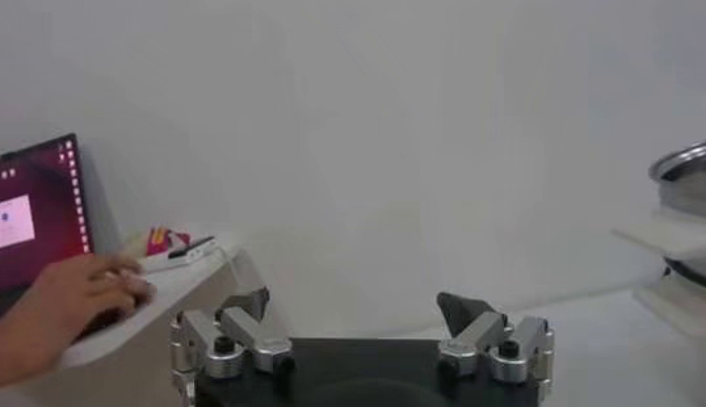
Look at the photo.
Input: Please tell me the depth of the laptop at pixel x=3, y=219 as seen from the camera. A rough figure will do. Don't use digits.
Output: seventy-one centimetres
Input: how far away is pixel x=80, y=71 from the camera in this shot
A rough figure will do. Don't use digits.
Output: sixty-eight centimetres
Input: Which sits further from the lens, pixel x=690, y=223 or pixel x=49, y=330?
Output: pixel x=49, y=330
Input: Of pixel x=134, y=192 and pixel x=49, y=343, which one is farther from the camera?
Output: pixel x=134, y=192
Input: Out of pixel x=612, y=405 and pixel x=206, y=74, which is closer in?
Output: pixel x=612, y=405
